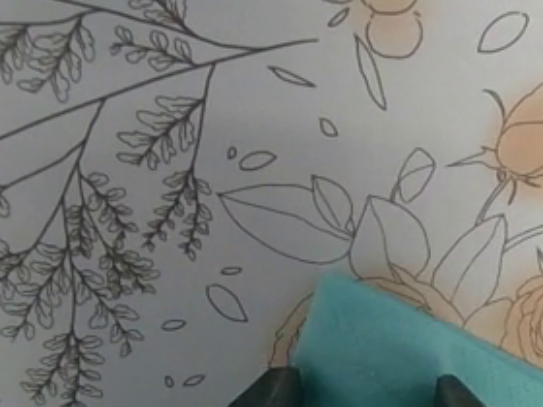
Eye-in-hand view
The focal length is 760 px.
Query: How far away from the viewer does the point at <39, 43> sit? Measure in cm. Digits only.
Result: 13.7
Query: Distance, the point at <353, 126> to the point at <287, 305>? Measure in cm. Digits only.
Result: 3.6
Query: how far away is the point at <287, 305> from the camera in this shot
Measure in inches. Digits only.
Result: 5.8
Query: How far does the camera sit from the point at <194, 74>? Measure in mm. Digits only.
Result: 137
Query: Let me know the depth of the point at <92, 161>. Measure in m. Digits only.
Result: 0.142
